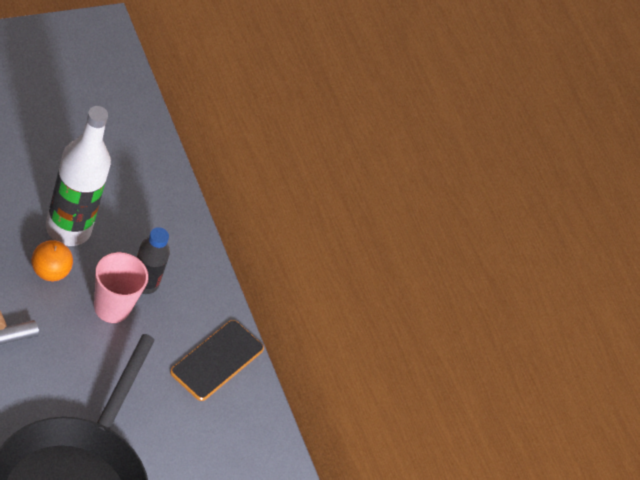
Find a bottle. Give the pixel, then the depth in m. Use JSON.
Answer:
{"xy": [154, 257], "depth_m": 3.404}

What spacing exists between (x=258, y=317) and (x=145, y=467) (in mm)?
1337

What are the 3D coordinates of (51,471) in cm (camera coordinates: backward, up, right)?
(-325.3, -34.8, -40.4)

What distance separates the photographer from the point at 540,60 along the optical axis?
5252 millimetres

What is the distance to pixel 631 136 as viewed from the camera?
5182mm

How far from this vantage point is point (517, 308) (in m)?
4.80

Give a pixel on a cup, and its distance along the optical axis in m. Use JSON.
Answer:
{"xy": [118, 286], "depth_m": 3.452}

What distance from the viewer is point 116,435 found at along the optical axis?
3.27 meters

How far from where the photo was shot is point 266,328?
15.114 feet

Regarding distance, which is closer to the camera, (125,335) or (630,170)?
(125,335)

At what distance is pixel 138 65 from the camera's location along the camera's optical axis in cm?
375.1

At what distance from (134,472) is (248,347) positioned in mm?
318

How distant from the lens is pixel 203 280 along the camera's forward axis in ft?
11.56

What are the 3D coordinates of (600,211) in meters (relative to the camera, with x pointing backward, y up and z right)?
(-5.023, 0.066, 0.652)

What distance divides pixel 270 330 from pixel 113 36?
1.03 metres

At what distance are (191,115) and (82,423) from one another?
1.71 m

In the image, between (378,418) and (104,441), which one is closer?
(104,441)

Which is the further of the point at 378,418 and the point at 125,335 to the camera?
the point at 378,418

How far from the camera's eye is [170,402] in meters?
3.38
